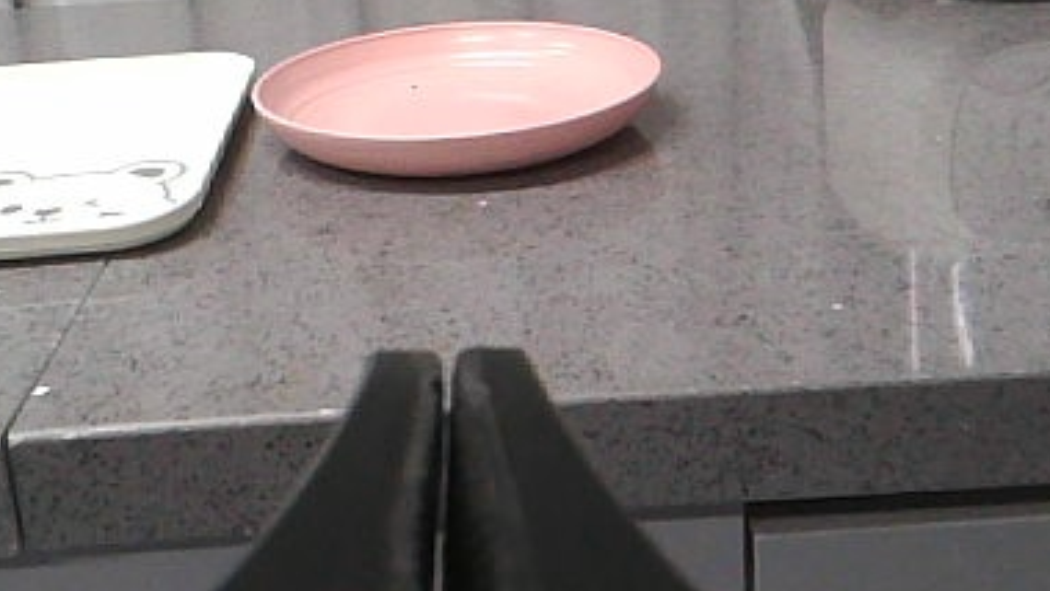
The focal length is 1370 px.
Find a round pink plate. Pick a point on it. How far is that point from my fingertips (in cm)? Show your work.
Where the fingertips would meet: at (449, 453), depth ≈ 12.0 cm
Round pink plate: at (440, 98), depth ≈ 71.4 cm
Forward = object depth − fingertip depth = 71.4 − 12.0 = 59.4 cm
Right of the fingertips ≈ -0.4 cm
Down from the fingertips ≈ -3.7 cm
Straight-line distance = √(forward² + right² + down²) = √(59.4² + (-0.4)² + (-3.7)²) = 59.5 cm
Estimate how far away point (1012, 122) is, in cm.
63.1
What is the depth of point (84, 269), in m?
0.541
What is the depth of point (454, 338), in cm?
46.2
